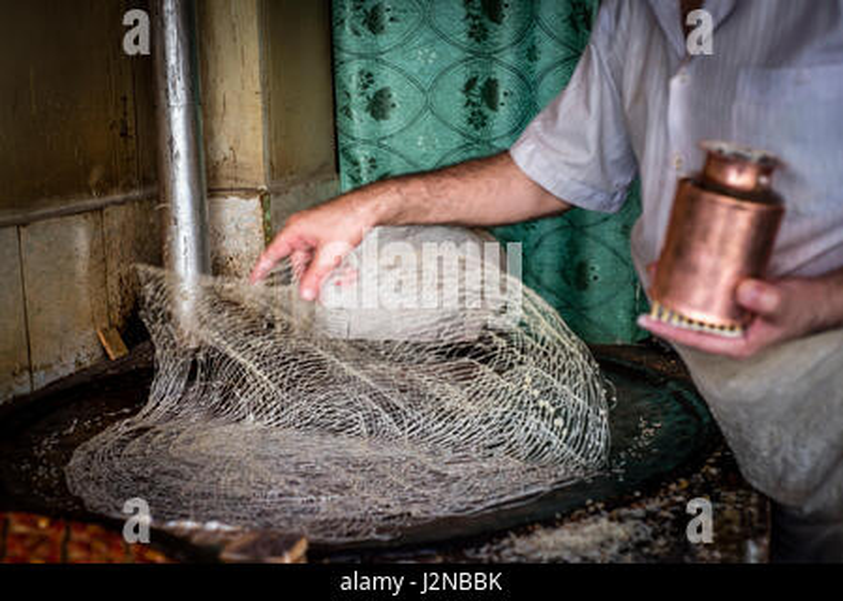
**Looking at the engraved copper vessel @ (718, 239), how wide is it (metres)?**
0.10 meters

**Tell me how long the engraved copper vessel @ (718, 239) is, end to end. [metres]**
0.17 meters

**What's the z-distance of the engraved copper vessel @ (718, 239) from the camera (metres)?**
1.21 meters

